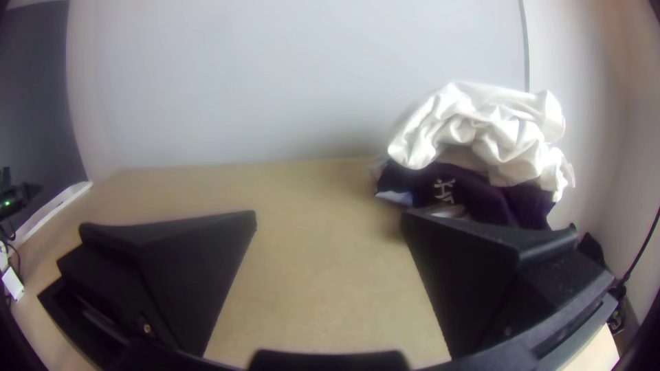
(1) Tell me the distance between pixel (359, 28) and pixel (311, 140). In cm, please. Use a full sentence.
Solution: The Euclidean distance from pixel (359, 28) to pixel (311, 140) measures 35.0 cm.
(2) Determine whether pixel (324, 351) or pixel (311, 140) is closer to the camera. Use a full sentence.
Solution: Between pixel (324, 351) and pixel (311, 140), the one more in the foreground is pixel (324, 351).
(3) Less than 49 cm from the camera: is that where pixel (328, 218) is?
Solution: yep
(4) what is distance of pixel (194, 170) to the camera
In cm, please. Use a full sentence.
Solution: The image puts pixel (194, 170) at a depth of 60.2 cm.
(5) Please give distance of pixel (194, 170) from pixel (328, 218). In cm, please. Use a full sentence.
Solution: The Euclidean distance from pixel (194, 170) to pixel (328, 218) measures 47.2 cm.
